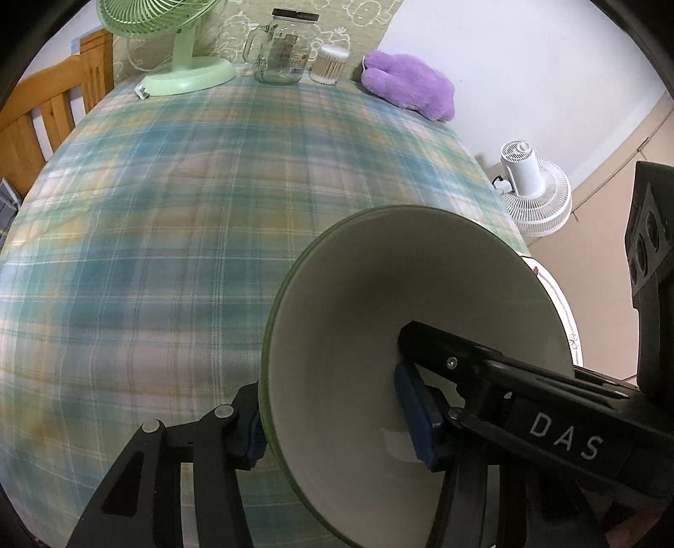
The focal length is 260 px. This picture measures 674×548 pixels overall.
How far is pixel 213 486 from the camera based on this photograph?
0.045 metres

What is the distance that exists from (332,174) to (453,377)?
0.216 metres

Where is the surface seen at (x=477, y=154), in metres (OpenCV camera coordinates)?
(0.435, -0.440, 0.648)

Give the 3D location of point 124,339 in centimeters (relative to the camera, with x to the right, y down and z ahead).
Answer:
(-13.2, 2.8, 11.7)

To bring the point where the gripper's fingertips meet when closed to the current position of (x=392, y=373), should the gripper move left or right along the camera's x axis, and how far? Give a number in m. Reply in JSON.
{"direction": "right", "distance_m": 0.025}

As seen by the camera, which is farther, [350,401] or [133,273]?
[133,273]

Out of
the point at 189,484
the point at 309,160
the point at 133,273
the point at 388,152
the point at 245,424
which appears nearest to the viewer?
the point at 245,424

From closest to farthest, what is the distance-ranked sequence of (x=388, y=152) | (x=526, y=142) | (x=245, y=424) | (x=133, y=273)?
1. (x=245, y=424)
2. (x=133, y=273)
3. (x=388, y=152)
4. (x=526, y=142)

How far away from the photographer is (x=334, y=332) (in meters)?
0.101

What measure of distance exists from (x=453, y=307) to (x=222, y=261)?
14.5cm

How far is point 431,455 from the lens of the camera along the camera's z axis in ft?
0.218

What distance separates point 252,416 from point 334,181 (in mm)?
217

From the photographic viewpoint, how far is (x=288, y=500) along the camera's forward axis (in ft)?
0.370

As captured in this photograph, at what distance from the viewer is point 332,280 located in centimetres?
8.8

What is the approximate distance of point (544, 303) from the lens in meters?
0.093

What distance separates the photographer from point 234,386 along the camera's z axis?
134 millimetres

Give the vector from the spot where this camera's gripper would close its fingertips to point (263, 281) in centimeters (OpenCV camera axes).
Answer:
(-5.0, -4.3, 3.7)

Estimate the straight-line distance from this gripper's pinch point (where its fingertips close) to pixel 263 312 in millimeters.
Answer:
60

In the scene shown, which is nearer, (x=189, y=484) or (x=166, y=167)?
(x=189, y=484)

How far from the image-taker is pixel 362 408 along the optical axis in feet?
0.344

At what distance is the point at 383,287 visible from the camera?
0.113 m

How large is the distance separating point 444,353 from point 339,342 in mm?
44

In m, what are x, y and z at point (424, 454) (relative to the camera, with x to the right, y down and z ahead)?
(0.029, 0.054, 0.072)

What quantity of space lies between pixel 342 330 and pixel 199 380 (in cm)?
9.1

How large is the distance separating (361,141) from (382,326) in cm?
26.8

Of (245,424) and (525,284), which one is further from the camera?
(525,284)

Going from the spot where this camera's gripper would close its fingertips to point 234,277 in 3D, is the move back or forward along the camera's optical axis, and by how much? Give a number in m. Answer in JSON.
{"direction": "forward", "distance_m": 0.030}
